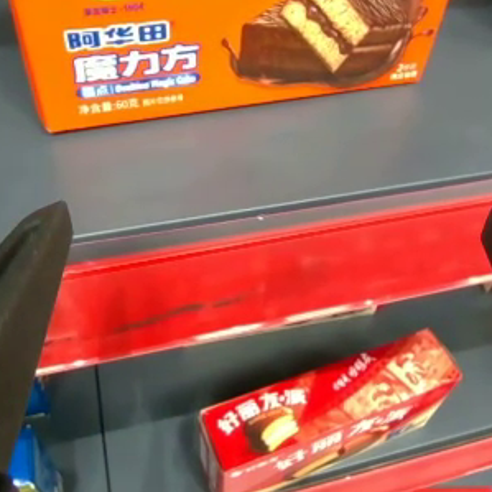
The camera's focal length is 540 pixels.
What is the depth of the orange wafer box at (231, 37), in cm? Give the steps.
Real span ≈ 17.7 cm
Edge pixels: (18, 37), (435, 37)
Span in pixels = 435 - 18 = 417 px
Distance from the camera = focal length · real span / span in pixels = 540 · 17.7 / 417 = 22.9 cm
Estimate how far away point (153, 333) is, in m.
0.210
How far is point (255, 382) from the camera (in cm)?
59.2
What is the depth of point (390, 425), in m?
0.514
